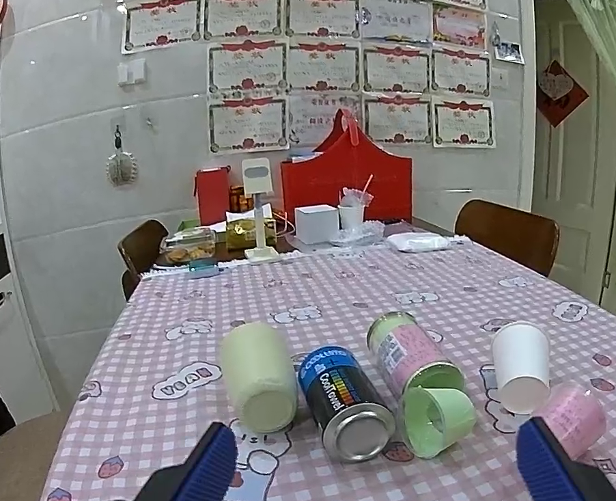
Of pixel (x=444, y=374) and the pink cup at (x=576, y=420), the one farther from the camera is pixel (x=444, y=374).
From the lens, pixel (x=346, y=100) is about one hundred forty-four centimetres away.
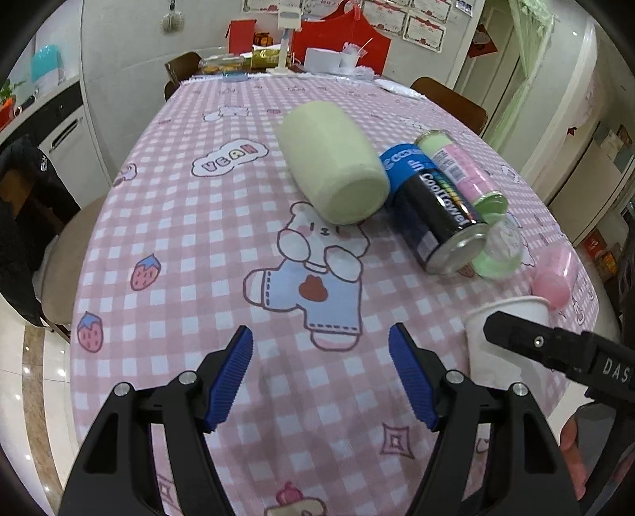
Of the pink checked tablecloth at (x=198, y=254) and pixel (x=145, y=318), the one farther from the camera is the pink checked tablecloth at (x=198, y=254).
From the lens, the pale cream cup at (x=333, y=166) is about sixteen centimetres away.
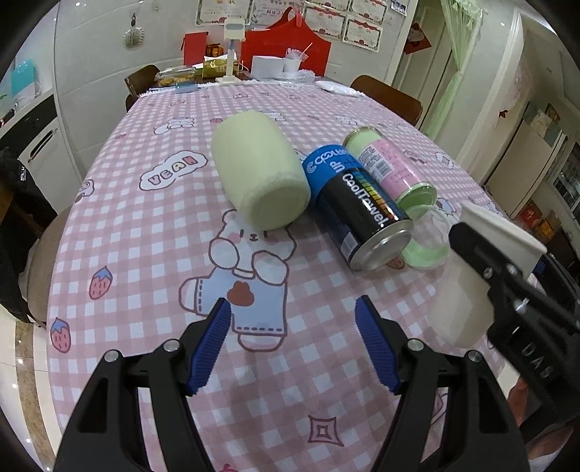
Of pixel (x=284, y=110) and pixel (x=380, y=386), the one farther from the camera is pixel (x=284, y=110).
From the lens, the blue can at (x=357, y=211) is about sixteen centimetres away.
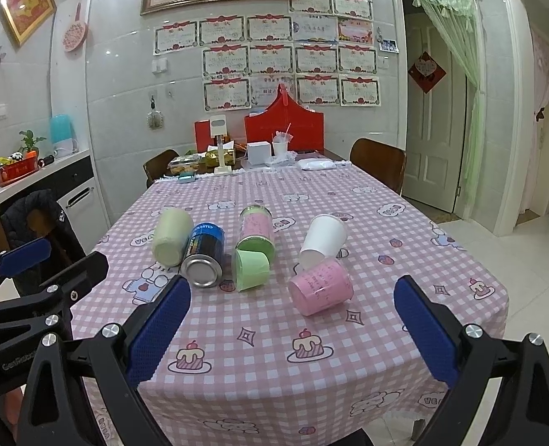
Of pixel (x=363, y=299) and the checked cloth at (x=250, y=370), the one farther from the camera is pixel (x=363, y=299).
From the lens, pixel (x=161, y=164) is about one hundred ten centimetres away.
